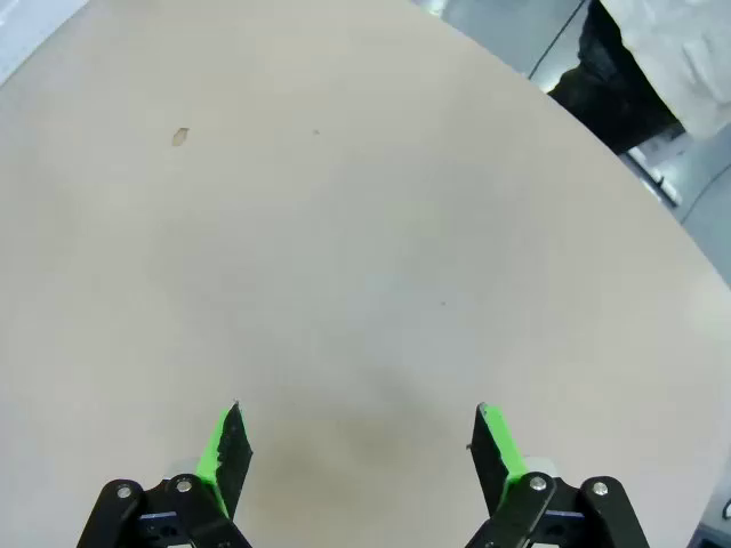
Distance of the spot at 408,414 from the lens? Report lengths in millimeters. It's 249 mm away.
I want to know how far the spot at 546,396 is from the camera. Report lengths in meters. About 0.266 m.
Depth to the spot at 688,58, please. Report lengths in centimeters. Close to 38.5 cm.
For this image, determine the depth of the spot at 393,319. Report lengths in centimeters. Looks like 25.8 cm.
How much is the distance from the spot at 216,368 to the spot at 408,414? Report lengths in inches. I get 4.7 in.
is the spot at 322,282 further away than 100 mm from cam Yes
